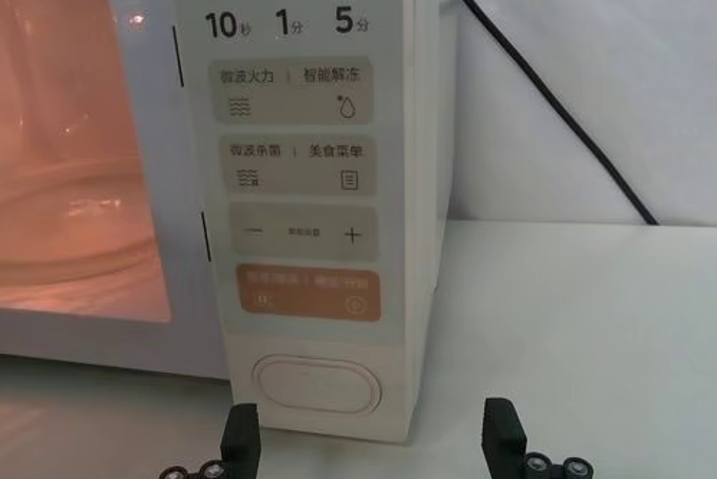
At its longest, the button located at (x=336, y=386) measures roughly 5.6 cm.
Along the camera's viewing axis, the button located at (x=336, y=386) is 24.4 cm out.
